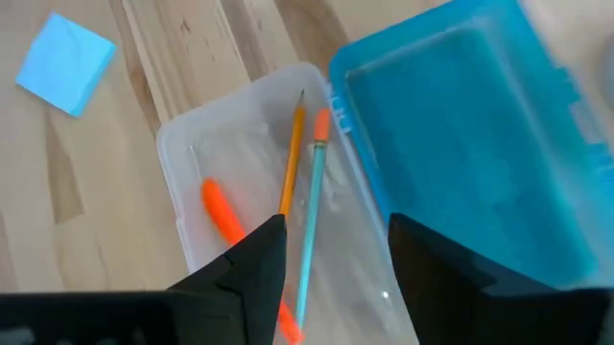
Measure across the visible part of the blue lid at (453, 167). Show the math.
Real size ≈ 15.2 cm
Edges: (376, 200), (571, 117)
Size in pixels = √((571 − 376)² + (200 − 117)²) = 212 px
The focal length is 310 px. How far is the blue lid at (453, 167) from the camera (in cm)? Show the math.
Depth = focal length × real size ÷ size in pixels = 310 × 15.2 ÷ 212 = 22.2 cm
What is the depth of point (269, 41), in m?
0.267
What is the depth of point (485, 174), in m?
0.226
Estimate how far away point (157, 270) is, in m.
0.258
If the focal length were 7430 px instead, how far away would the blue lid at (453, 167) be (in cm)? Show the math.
Depth = focal length × real size ÷ size in pixels = 7430 × 15.2 ÷ 212 = 532.7 cm
